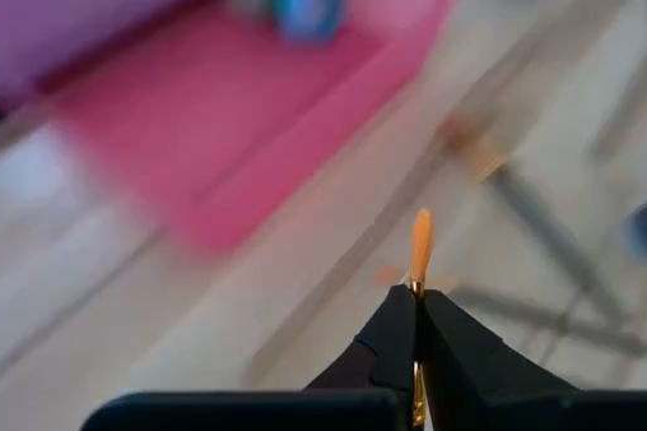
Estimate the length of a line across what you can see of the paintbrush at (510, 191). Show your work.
Actual size: about 18.3 cm
Opposite edges: (448, 119), (622, 322)
Apparent size = sqrt((622 - 448)^2 + (322 - 119)^2) = 267 px
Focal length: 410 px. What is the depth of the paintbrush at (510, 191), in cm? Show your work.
Distance = focal length * actual size / apparent size = 410 * 18.3 / 267 = 28.1 cm
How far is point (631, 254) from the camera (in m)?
0.279
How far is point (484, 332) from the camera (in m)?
0.079
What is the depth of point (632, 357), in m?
0.246
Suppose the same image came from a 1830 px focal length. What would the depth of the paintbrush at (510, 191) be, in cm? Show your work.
Distance = focal length * actual size / apparent size = 1830 * 18.3 / 267 = 125.4 cm
